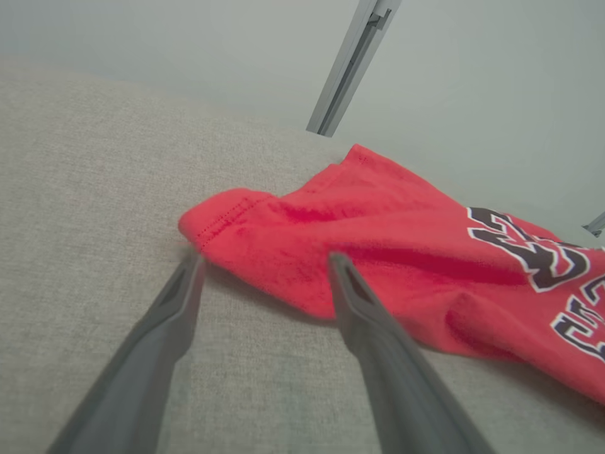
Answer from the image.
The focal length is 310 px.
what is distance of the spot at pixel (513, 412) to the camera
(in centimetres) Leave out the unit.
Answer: 17.0
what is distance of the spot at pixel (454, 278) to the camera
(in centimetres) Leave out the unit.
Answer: 18.6
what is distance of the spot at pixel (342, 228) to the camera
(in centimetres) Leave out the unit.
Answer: 17.1
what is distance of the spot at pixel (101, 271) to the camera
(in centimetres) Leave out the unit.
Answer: 13.3
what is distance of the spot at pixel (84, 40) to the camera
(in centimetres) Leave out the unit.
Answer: 45.6
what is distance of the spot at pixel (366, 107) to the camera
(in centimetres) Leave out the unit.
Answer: 66.6
